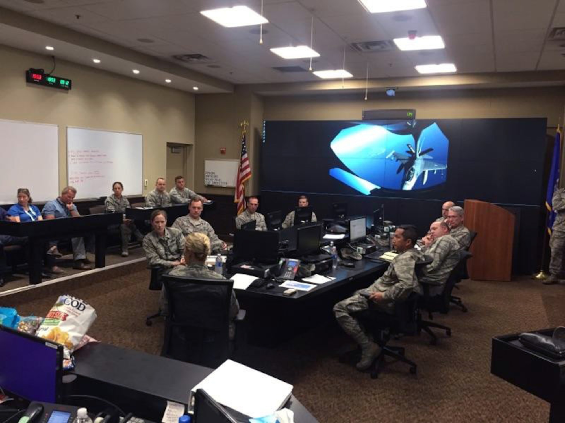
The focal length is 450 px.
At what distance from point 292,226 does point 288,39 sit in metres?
2.49

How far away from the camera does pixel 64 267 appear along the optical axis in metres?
6.43

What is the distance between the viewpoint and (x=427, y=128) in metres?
8.24

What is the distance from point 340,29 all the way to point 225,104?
4.67m

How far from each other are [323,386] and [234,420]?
8.20 feet

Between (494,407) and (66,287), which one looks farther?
(66,287)

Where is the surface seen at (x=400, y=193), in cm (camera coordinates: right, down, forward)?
(223, -34, 855)

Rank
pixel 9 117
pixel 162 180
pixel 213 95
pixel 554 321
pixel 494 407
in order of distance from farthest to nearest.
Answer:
pixel 213 95
pixel 162 180
pixel 9 117
pixel 554 321
pixel 494 407

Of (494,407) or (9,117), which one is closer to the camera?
(494,407)

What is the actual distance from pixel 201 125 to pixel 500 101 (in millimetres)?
5992

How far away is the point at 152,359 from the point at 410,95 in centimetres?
793

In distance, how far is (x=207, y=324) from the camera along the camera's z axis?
9.85 ft

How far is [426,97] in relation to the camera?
28.3 feet

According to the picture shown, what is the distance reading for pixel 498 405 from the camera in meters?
3.28

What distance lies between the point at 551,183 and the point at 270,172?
5101 mm

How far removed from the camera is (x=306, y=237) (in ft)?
14.3

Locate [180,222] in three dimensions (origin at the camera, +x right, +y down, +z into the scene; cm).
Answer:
(-122, 13, 545)

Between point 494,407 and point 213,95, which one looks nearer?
point 494,407

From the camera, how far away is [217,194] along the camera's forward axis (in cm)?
999

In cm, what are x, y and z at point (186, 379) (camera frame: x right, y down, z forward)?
(-39, 68, 183)

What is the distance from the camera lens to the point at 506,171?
7.66 metres

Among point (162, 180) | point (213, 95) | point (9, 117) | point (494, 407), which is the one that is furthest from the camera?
point (213, 95)

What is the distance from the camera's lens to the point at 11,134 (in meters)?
6.29
